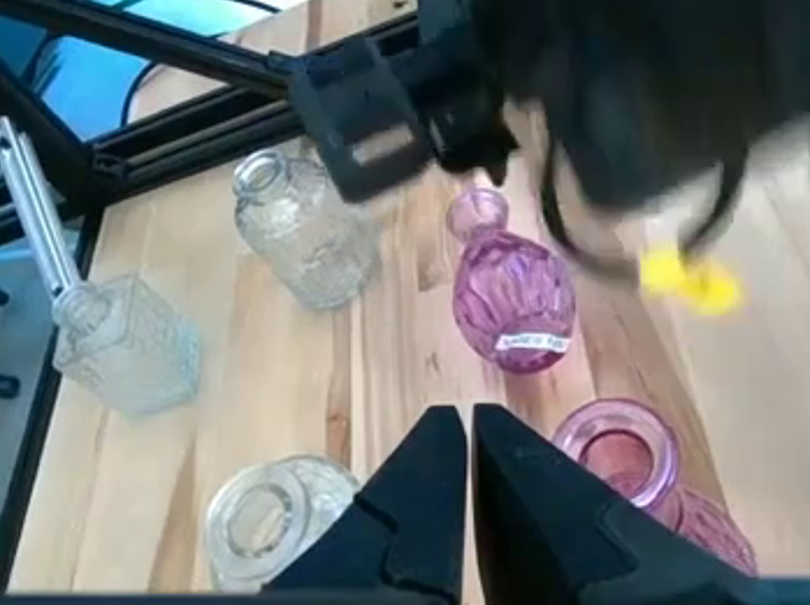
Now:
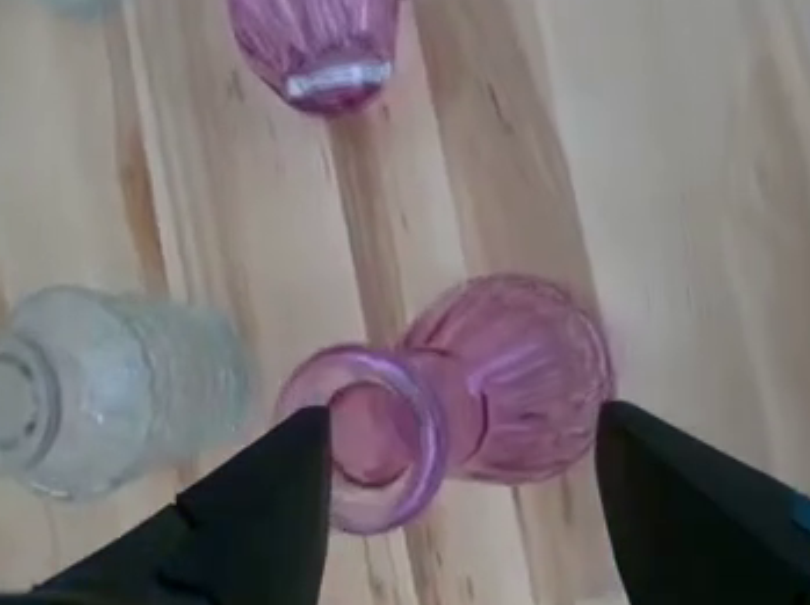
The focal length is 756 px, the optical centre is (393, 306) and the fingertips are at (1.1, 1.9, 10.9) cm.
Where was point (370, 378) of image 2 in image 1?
[624, 427]
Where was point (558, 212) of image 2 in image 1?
[695, 456]
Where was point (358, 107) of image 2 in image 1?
[536, 371]
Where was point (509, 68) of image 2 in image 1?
[654, 359]
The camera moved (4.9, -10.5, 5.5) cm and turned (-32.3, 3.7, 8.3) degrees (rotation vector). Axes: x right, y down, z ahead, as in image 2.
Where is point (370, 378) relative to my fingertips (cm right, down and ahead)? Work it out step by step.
In image 1: (624, 427)
Lens distortion: small
With the camera's turn undone = (624, 427) rotated by (32.3, -3.7, -8.3) degrees = (571, -50)
Shift in y = -50 − 378 = -428 px
Pixels from centre = -50 − 306 = -356 px
Depth = (focal length × move down − pixels from centre × move ahead) ÷ shift = (756 × (-10.5) − (-356) × 5.5) ÷ (-428) = (-7938 − (-1958)) ÷ (-428) = -5980 ÷ (-428) = 14.0 cm
Right of the camera = (x − centre x) × depth ÷ focal length = (370 − 393) × 14.0 ÷ 756 = -0.4 cm
Down from the camera = (y − centre y) × depth ÷ focal length = (378 − 306) × 14.0 ÷ 756 = 1.3 cm
From the fingertips = (right, down, depth) − fingertips = (-0.4, 1.3, 14.0) − (1.1, 1.9, 10.9) = (-1.5, -0.6, 3.1) cm
Between the fingers? no
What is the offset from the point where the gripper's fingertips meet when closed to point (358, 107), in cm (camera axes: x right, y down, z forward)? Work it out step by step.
In image 1: (536, 371)
Lens distortion: small
With the camera's turn undone = (536, 371) rotated by (32.3, -3.7, -8.3) degrees = (475, -104)
Shift in y = -104 − 107 = -211 px
Pixels from centre = -104 − 306 = -410 px
Depth = (focal length × move down − pixels from centre × move ahead) ÷ shift = (756 × (-10.5) − (-410) × 5.5) ÷ (-211) = (-7938 − (-2255)) ÷ (-211) = -5683 ÷ (-211) = 26.9 cm
Right of the camera = (x − centre x) × depth ÷ focal length = (358 − 393) × 26.9 ÷ 756 = -1.2 cm
Down from the camera = (y − centre y) × depth ÷ focal length = (107 − 306) × 26.9 ÷ 756 = -7.1 cm
From the fingertips = (right, down, depth) − fingertips = (-1.2, -7.1, 26.9) − (1.1, 1.9, 10.9) = (-2.3, -9.0, 16.0) cm
Between the fingers? no
